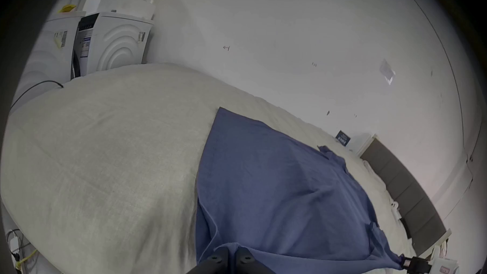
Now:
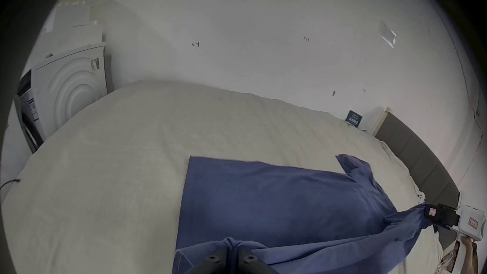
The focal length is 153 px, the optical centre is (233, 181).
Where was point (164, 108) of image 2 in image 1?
[198, 83]
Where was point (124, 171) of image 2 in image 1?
[175, 100]
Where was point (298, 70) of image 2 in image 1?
[302, 88]
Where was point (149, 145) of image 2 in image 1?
[192, 95]
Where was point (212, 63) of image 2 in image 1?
[235, 66]
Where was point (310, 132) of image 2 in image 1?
[301, 129]
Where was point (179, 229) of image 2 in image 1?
[212, 128]
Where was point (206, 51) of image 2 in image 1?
[233, 55]
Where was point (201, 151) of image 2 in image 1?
[226, 108]
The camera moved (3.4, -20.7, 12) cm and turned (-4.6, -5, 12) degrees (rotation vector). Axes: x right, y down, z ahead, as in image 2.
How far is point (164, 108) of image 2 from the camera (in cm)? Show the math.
In image 1: (198, 83)
Lens distortion: too large to triangulate
Depth by eye ≈ 45.7 cm
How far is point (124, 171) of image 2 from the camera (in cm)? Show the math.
In image 1: (175, 100)
Lens distortion: too large to triangulate
Depth by eye ≈ 25.1 cm
